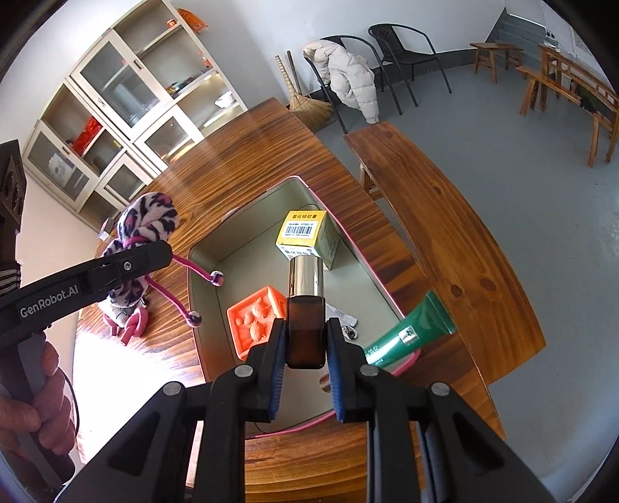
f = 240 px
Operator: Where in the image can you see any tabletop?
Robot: [240, 163]
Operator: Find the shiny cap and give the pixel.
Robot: [305, 276]
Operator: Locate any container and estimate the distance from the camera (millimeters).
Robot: [248, 255], 317 millimetres
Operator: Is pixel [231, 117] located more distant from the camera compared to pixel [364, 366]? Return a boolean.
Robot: true
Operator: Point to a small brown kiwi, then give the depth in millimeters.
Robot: I can't answer that: there isn't a small brown kiwi in the photo.
